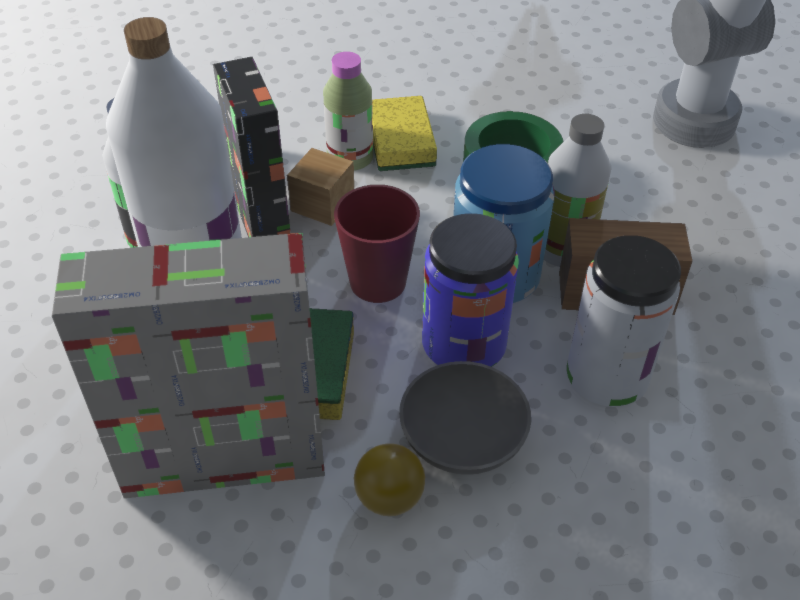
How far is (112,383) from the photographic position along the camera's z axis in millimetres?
672

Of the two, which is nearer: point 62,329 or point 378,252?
point 62,329

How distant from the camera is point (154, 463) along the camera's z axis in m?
0.751

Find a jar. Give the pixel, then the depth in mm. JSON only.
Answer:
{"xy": [469, 289], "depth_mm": 784}

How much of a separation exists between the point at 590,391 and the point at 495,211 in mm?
177

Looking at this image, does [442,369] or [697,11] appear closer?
[442,369]

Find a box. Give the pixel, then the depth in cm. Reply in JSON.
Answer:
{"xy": [195, 361], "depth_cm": 66.7}

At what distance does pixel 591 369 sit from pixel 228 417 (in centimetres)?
30.7

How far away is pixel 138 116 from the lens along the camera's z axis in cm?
70.4

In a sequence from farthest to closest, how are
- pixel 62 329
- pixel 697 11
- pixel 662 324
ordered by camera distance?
pixel 697 11
pixel 662 324
pixel 62 329

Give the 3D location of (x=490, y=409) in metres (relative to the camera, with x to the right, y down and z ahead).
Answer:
(0.079, 0.095, 0.836)

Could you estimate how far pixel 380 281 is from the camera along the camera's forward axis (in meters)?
0.899

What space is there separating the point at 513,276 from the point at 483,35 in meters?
0.546

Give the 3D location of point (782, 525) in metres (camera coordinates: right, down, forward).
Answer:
(0.306, 0.180, 0.771)

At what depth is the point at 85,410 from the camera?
841 millimetres

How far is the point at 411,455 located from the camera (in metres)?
0.754

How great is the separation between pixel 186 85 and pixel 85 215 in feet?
1.146

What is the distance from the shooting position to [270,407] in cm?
71.7

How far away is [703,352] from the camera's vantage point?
2.919 ft
